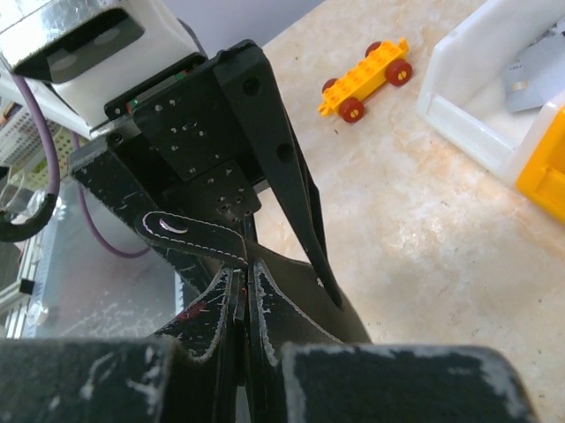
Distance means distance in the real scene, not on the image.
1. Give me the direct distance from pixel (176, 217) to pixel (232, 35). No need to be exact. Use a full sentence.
A straight line from pixel (176, 217) to pixel (232, 35) would be 62 centimeters long.
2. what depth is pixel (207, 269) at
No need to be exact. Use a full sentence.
Relative to the camera, pixel (207, 269) sits at a depth of 18 centimeters.
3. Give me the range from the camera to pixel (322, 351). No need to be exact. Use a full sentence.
Pixel (322, 351) lies at roughly 3 centimeters from the camera.
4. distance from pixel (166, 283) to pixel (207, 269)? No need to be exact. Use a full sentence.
The Euclidean distance from pixel (166, 283) to pixel (207, 269) measures 36 centimeters.
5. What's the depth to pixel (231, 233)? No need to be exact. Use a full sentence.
The distance between the lens and pixel (231, 233) is 15 centimeters.
